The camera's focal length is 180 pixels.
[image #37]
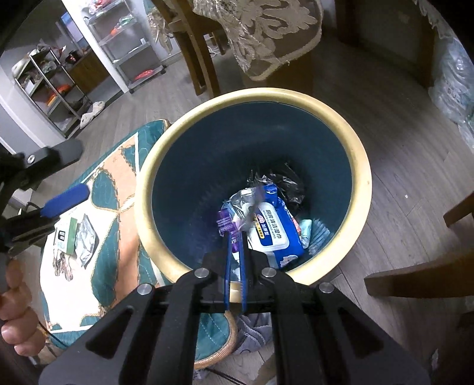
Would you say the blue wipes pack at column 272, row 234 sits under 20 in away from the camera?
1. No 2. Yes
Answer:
2
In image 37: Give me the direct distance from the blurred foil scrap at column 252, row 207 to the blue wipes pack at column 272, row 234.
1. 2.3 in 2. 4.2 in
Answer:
1
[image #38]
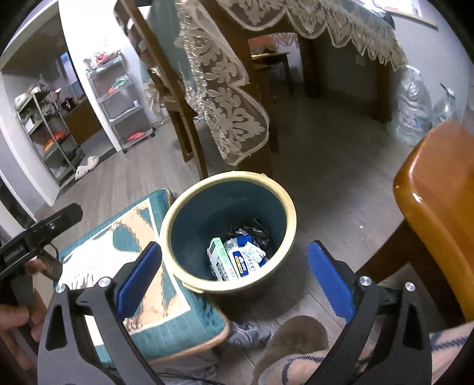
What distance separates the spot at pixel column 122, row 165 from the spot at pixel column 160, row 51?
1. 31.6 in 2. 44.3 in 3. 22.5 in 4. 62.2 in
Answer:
2
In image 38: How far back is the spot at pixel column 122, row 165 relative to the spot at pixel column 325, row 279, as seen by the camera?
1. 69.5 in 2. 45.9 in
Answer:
2
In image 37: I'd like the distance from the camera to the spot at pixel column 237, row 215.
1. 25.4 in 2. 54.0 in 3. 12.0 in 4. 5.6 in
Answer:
3
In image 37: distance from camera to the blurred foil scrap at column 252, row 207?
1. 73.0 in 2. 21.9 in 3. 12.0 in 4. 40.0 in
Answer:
3
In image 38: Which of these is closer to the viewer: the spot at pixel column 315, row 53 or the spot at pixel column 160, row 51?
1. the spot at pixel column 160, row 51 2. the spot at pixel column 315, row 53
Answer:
1
